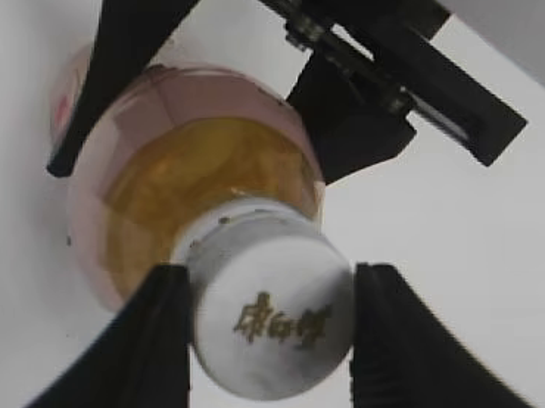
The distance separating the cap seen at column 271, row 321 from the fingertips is 0.8 cm.
